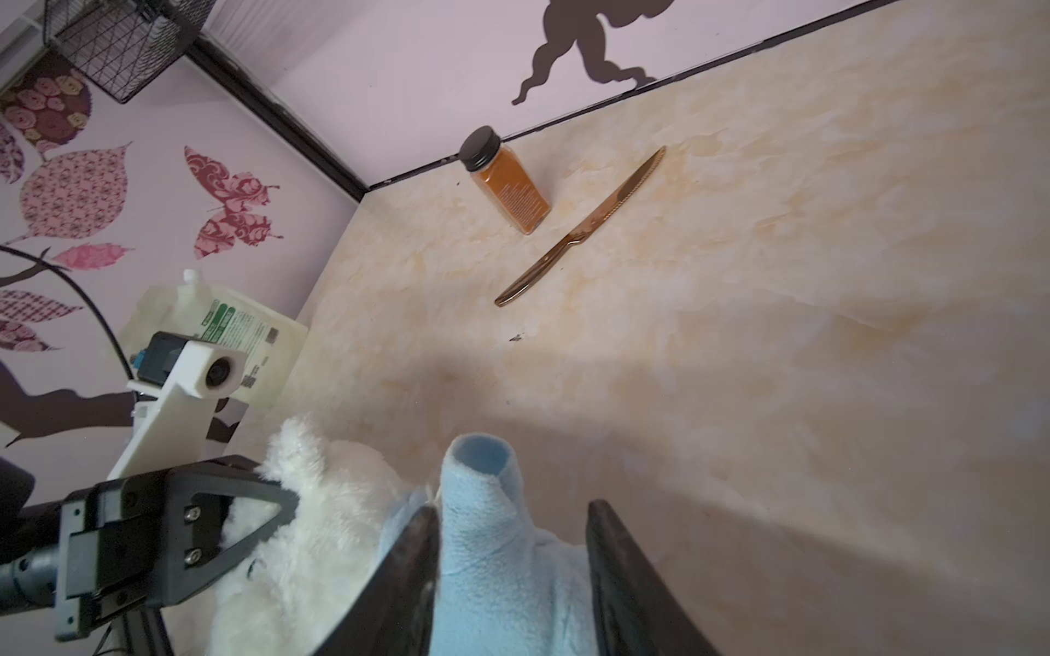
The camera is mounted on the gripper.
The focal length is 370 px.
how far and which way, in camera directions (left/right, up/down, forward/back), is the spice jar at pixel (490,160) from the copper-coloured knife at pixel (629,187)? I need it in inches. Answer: Left 5.3 inches, up 0.9 inches, back 0.2 inches
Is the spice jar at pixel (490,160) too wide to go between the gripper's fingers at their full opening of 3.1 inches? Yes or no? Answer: No
